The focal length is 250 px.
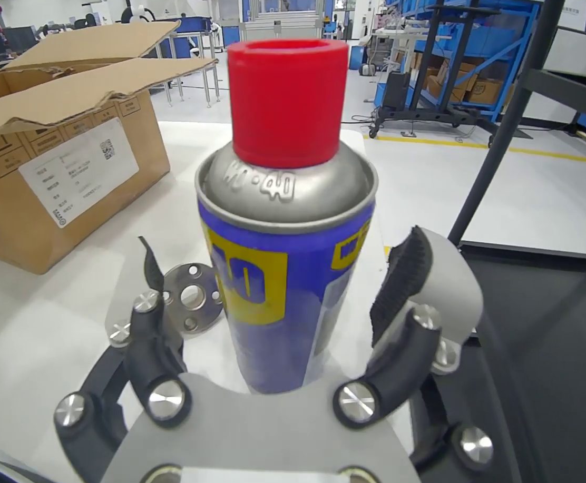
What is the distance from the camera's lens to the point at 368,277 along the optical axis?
0.842 ft

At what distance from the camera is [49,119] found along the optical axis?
4.84 inches

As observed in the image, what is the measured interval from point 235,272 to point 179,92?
412.9 cm

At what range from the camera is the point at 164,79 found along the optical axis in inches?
7.60

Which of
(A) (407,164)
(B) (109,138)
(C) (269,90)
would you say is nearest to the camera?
(C) (269,90)

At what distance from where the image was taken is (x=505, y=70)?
7.542 feet

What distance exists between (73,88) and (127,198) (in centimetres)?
17.0

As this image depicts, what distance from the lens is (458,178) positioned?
1.65 metres

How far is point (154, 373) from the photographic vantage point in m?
0.07

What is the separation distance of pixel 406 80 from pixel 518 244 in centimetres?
171.4

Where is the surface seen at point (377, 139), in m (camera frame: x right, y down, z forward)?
(0.710, -0.863, 2.126)

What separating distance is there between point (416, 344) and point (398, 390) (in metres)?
0.01

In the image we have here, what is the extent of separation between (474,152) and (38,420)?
2.55 metres

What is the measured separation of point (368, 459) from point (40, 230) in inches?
12.87

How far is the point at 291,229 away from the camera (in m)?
0.07

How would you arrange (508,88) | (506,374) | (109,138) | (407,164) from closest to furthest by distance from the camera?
(109,138) → (506,374) → (407,164) → (508,88)

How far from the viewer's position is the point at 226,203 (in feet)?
0.24

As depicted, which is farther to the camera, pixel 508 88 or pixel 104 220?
pixel 508 88

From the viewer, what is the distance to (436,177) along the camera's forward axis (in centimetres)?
164.8

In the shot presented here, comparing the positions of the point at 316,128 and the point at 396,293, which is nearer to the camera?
the point at 316,128

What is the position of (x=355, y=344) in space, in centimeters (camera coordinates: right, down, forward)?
(4.9, 8.3, 20.5)

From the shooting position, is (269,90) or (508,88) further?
(508,88)

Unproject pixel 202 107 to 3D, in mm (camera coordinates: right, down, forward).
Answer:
(-1076, -1583, 2791)
